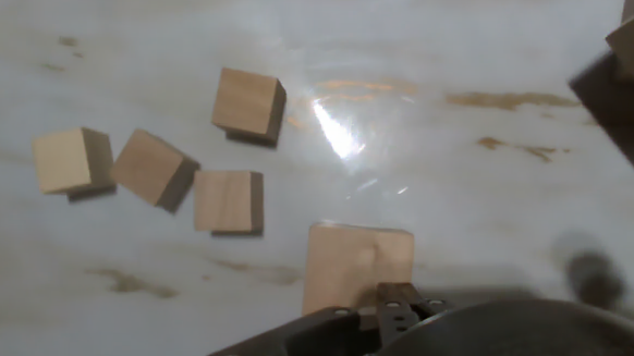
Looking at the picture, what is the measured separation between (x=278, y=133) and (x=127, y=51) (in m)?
0.102

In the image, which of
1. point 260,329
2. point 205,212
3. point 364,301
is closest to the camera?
point 364,301

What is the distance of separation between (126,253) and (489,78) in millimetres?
227

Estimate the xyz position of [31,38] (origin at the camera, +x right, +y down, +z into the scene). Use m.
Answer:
(-0.170, -0.083, 0.294)

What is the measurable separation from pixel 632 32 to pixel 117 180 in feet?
0.811

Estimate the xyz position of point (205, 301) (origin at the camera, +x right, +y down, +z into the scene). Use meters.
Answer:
(-0.063, 0.070, 0.278)

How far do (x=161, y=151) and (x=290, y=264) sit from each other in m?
0.092

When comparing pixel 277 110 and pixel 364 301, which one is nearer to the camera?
pixel 364 301

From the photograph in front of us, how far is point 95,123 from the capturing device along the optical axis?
11.35 inches

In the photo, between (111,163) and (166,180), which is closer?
(166,180)

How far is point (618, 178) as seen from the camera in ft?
0.869

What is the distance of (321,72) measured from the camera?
28.0 centimetres

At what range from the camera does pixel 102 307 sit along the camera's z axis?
28.3 centimetres

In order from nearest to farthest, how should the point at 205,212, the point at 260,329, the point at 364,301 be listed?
the point at 364,301, the point at 205,212, the point at 260,329

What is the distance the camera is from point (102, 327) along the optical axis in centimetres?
28.2

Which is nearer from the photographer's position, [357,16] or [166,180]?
[166,180]

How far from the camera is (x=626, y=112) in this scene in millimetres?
266

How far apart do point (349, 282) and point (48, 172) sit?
16.8cm

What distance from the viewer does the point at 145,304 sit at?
0.922 ft

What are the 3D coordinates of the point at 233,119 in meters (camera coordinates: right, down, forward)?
(-0.043, -0.030, 0.253)

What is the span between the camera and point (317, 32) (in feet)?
0.923

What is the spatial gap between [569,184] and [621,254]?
4.5 cm

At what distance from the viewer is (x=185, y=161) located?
0.856 ft
